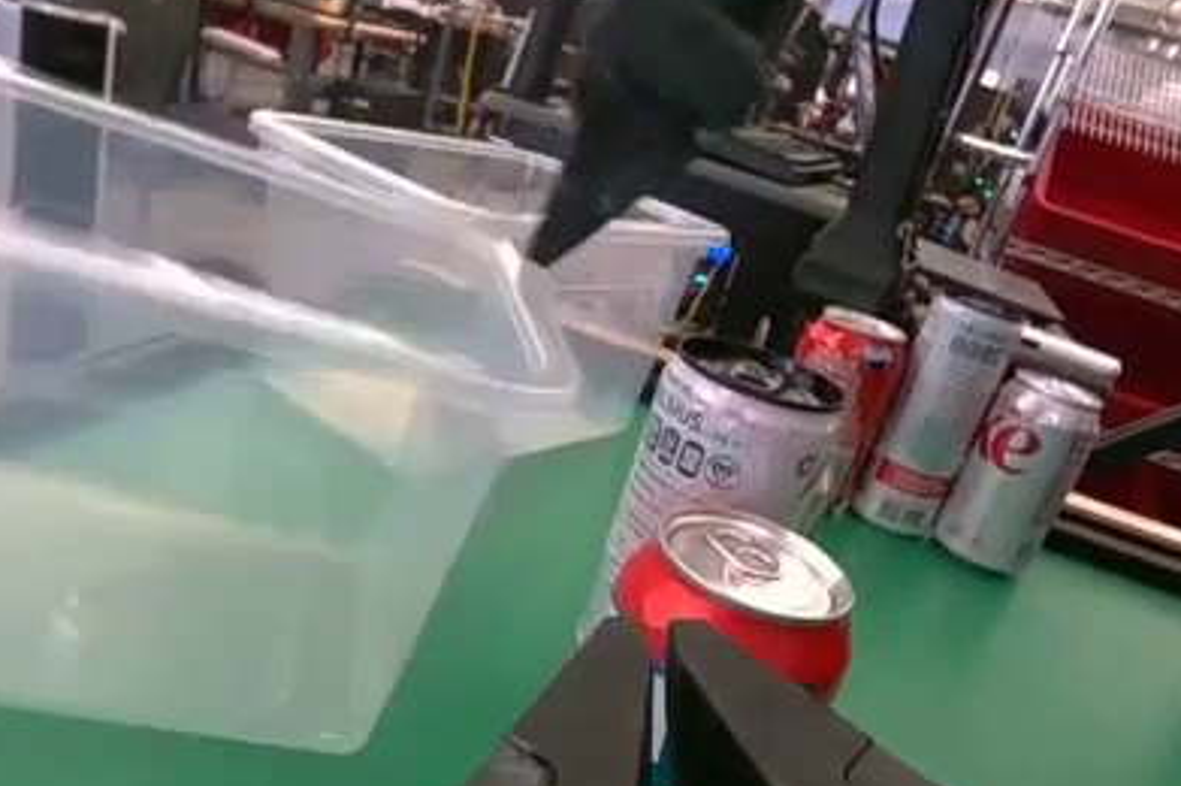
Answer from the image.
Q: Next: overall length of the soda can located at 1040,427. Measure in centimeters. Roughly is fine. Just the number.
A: 12
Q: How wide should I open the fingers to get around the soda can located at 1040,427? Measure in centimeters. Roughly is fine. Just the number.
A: 6
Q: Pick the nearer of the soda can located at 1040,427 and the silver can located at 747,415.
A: silver can
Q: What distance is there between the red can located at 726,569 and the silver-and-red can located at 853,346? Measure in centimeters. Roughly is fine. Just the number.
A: 39
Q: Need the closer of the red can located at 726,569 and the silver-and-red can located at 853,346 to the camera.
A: red can
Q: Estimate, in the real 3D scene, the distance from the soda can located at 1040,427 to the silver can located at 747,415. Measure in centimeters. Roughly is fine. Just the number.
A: 38
